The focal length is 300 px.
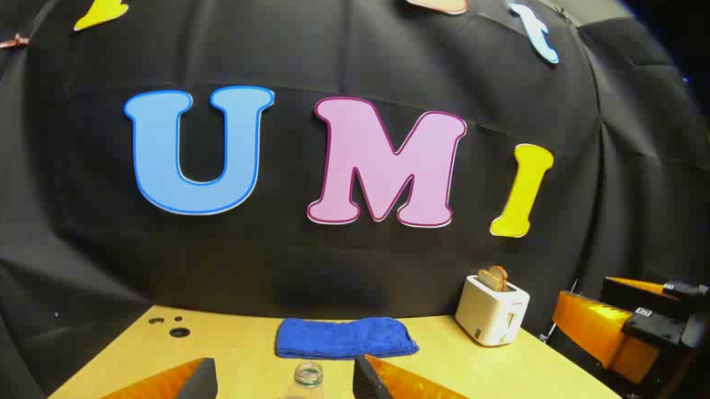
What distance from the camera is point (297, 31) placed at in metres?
0.565

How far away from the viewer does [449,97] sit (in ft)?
2.225

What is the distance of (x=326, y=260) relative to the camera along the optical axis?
0.678 metres

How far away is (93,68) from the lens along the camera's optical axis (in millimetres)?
431

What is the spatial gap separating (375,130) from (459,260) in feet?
1.495

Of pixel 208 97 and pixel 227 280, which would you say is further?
pixel 227 280

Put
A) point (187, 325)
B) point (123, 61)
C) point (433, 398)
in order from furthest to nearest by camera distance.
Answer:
point (187, 325) → point (123, 61) → point (433, 398)

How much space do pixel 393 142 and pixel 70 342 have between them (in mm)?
997

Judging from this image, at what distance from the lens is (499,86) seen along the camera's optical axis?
708 mm

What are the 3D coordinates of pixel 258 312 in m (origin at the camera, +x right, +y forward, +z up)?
(-0.240, 0.675, -0.330)

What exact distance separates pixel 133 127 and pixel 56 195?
302 mm

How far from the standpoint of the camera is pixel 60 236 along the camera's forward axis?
44.9 centimetres

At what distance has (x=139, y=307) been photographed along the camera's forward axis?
0.600 metres

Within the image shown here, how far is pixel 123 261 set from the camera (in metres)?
0.540

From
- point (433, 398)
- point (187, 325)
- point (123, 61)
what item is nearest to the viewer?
point (433, 398)

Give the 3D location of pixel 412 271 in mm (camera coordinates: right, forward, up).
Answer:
(156, 746, -207)

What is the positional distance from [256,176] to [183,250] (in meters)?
0.264

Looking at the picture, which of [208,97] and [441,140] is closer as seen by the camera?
[208,97]

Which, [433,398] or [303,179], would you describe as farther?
[303,179]

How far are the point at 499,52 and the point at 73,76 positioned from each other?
46.09 inches

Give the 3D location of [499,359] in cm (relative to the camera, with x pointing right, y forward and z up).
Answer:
(40.7, 59.3, -44.4)

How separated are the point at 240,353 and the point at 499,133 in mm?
908

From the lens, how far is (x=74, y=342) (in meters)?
0.396
